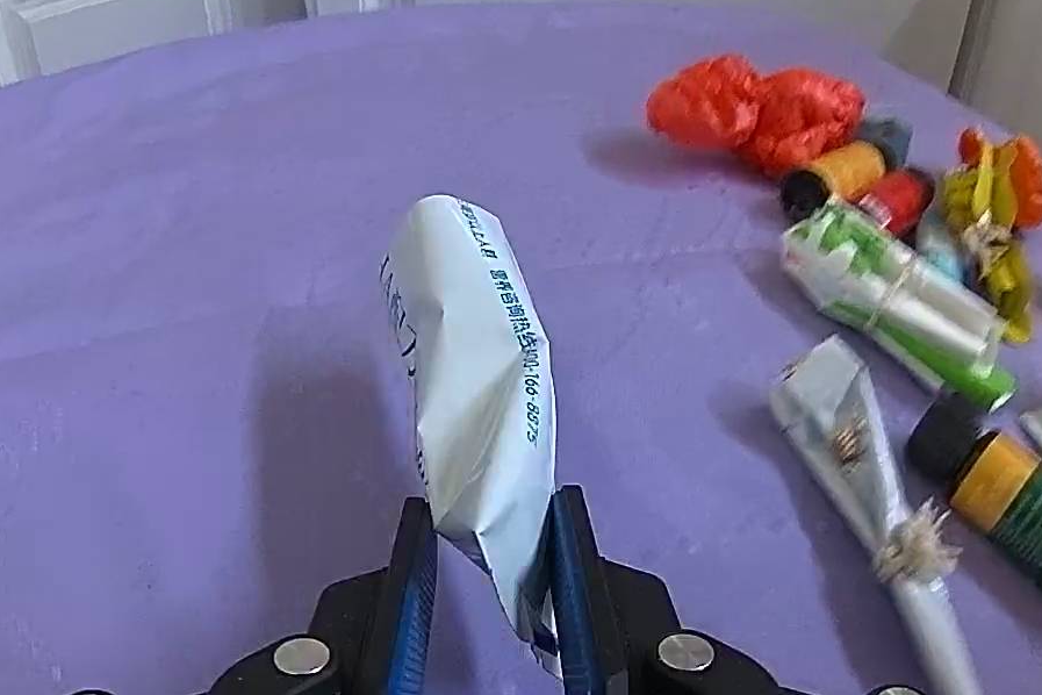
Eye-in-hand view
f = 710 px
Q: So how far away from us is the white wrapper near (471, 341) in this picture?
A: ~13.1 cm
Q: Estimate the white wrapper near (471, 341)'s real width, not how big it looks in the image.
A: ~2.4 cm
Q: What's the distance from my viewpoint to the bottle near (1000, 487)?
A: ~14.0 cm
